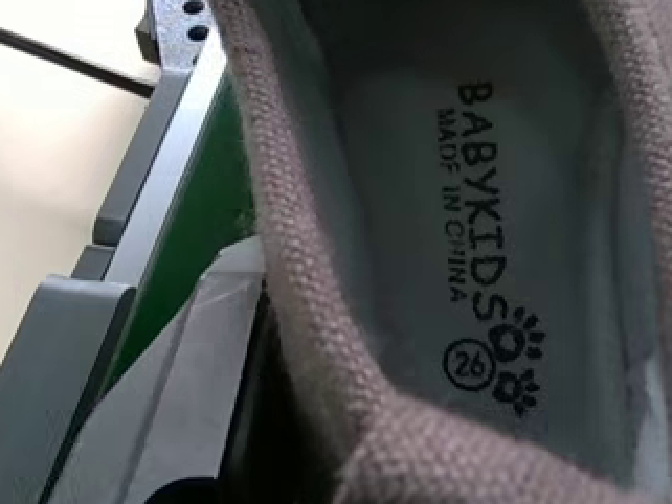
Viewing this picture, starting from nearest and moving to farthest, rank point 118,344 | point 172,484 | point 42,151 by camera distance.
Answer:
point 172,484, point 118,344, point 42,151

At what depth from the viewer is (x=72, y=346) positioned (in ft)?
0.386

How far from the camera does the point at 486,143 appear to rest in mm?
108

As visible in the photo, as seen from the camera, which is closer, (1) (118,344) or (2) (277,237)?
(2) (277,237)

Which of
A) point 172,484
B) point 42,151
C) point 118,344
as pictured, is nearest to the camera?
point 172,484

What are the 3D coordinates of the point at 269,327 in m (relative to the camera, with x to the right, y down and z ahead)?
(-0.006, 0.007, 0.081)

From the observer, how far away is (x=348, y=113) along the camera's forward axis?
11.0cm

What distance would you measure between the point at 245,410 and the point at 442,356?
0.039 m

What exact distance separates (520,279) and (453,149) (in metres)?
0.020

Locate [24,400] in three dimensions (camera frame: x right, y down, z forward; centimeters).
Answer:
(-4.0, 1.9, 11.1)

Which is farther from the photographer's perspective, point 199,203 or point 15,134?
point 15,134

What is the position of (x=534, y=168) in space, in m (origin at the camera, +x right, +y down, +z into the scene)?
(0.026, -0.011, 0.104)

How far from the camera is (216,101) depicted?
0.149 metres

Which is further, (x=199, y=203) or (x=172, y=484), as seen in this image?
(x=199, y=203)

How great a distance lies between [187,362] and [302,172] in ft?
0.073

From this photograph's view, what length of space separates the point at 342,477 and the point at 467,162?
0.187 ft

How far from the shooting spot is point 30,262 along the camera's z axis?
0.665ft

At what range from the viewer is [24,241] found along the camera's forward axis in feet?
0.679

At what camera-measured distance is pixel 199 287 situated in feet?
0.294

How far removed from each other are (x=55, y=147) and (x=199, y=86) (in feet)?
0.287

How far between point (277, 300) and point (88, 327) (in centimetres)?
5.6

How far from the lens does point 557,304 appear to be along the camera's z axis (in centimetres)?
9.8

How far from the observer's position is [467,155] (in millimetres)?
108
